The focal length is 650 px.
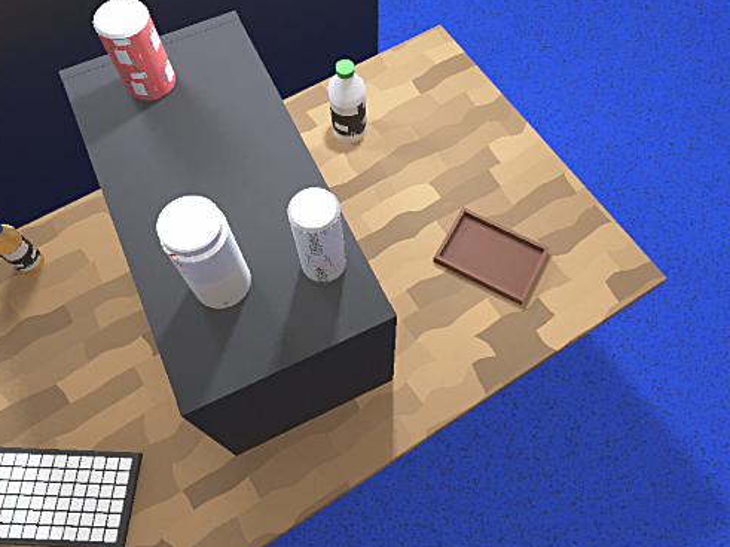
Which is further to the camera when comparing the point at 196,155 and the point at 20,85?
the point at 20,85

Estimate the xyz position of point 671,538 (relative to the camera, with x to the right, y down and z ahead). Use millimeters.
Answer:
(720, 623, 1514)

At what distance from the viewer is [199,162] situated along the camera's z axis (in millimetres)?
840

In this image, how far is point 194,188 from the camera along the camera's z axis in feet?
2.704

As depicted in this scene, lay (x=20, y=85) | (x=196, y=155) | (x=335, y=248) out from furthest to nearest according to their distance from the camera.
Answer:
(x=20, y=85), (x=196, y=155), (x=335, y=248)

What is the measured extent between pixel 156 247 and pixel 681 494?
1390 millimetres

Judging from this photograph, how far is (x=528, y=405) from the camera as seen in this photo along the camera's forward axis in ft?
5.408

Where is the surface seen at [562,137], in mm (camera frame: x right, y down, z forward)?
(615, -423, 1977)

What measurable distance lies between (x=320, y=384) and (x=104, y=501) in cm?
37.0

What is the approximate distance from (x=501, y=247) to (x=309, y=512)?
522mm

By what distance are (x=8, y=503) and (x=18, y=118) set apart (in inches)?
28.75

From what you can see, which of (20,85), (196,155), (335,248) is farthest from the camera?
(20,85)

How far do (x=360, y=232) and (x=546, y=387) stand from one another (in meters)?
0.811

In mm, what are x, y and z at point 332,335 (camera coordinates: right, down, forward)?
(-37, 70, 740)

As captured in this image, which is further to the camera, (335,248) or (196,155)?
(196,155)

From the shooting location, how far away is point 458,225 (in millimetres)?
1118

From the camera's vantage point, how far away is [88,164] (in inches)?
57.92

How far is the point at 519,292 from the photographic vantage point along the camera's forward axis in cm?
106.5

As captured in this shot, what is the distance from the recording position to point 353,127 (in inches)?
45.46

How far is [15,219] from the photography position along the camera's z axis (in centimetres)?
148.9

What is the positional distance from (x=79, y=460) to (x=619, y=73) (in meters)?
1.911

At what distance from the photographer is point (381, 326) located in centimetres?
75.5
